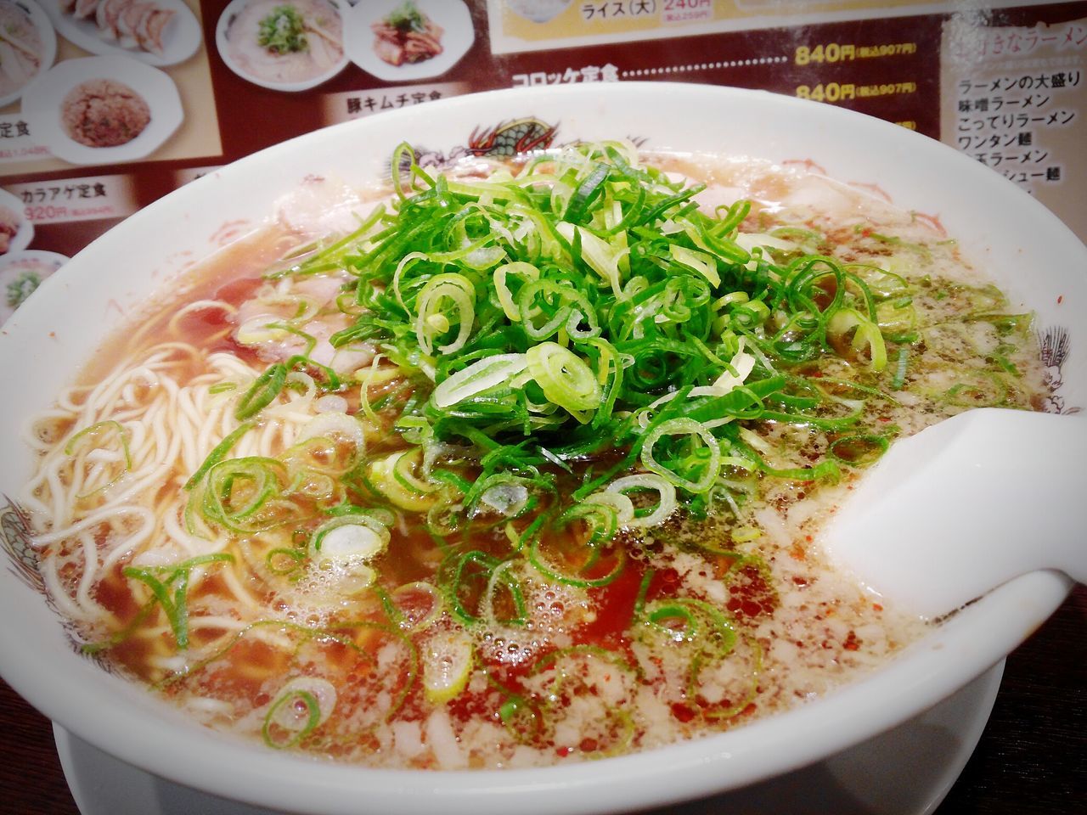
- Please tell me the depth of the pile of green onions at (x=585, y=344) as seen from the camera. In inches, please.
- Approximately 6.3 in.
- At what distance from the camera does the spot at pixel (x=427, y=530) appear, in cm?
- Approximately 15.8 cm.
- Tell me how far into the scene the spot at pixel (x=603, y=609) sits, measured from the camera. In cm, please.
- Approximately 14.5 cm.
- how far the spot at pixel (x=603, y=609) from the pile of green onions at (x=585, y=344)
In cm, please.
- Approximately 4.4 cm.
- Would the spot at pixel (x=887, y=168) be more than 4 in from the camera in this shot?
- Yes.
